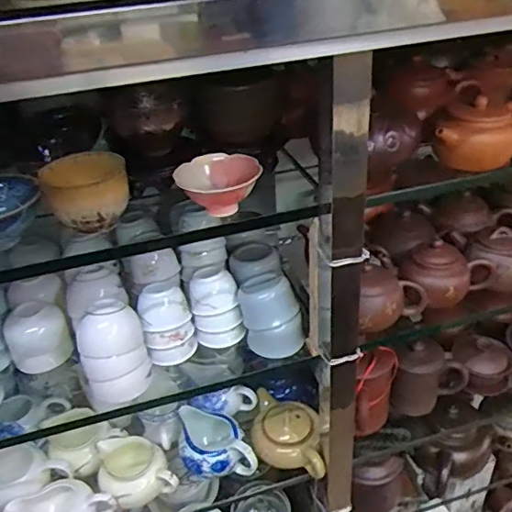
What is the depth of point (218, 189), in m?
0.454
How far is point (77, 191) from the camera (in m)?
0.428
